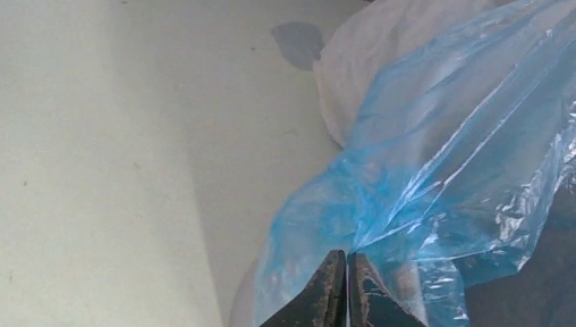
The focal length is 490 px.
[request] Say the depth of point column 340, row 125. Use inches. No need to be exact. Write numbers in words.
[reply] Eighteen inches
[request] Quick one: depth of point column 151, row 274 in inches? No need to be exact. Write numbers in words.
[reply] Fifteen inches
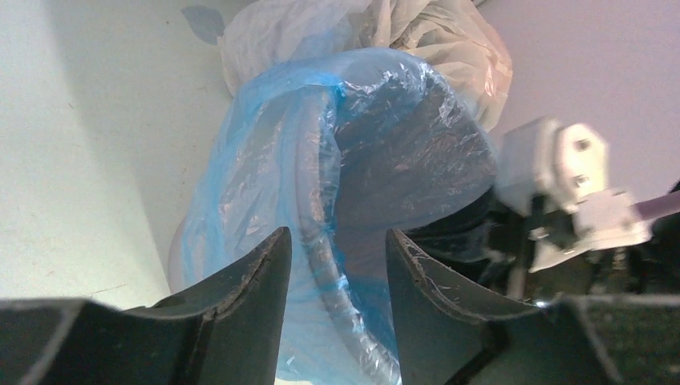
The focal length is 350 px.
[request] Say the depth of point column 432, row 22. Use inches. No need to be exact. Write numbers in words.
[reply] Fifteen inches
[request] Quick one: depth of point column 340, row 20 in inches? No need to be exact. Write numbers in words.
[reply] Thirteen inches
